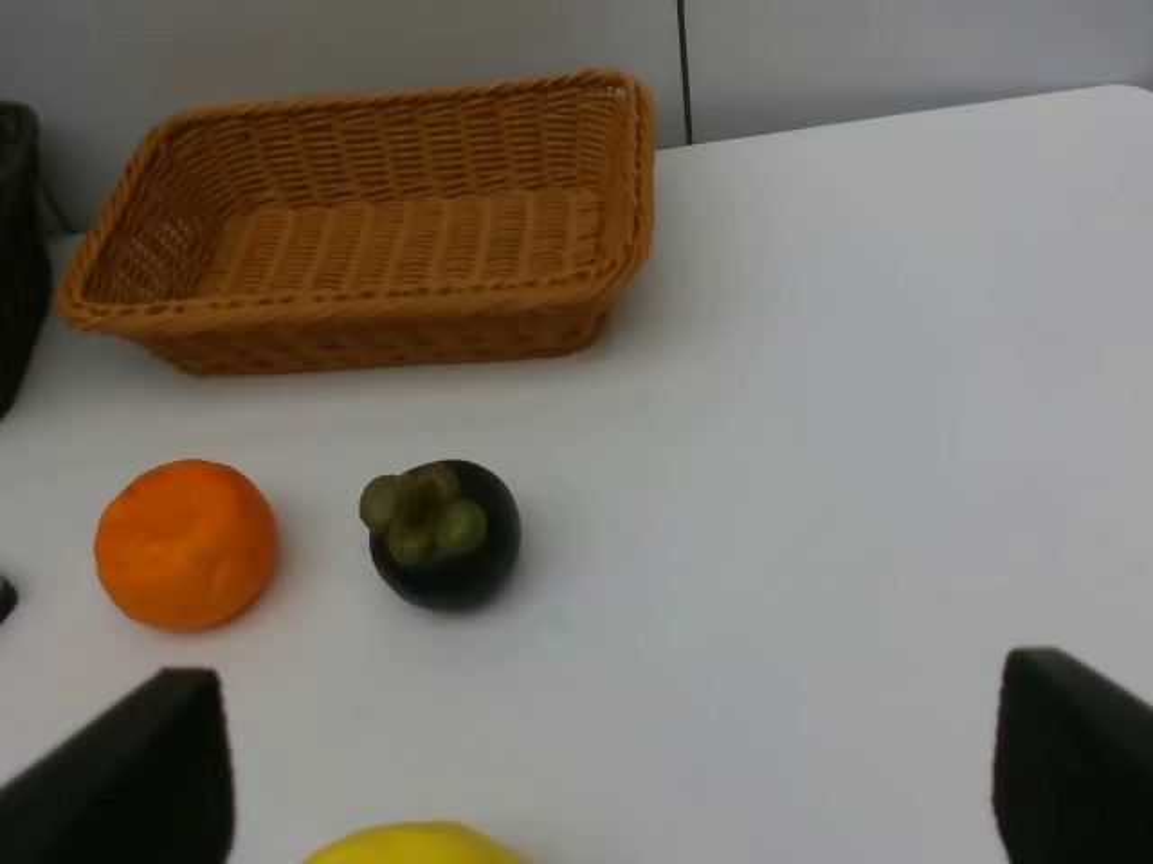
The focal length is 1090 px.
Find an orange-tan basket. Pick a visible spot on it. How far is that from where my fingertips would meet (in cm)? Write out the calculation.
Where the fingertips would meet: pixel (603, 706), depth ~ 12.0 cm
Orange-tan basket: pixel (363, 216), depth ~ 67.3 cm
Forward = object depth - fingertip depth = 67.3 - 12.0 = 55.3 cm
Right of the fingertips ~ -13.5 cm
Down from the fingertips ~ -16.3 cm
Straight-line distance = sqrt(forward**2 + right**2 + down**2) = sqrt(55.3**2 + (-13.5)**2 + (-16.3)**2) = 59.2 cm
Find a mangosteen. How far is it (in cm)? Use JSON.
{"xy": [445, 533], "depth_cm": 42.1}
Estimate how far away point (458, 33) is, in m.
0.666
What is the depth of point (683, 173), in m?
0.654
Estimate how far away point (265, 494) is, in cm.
51.8
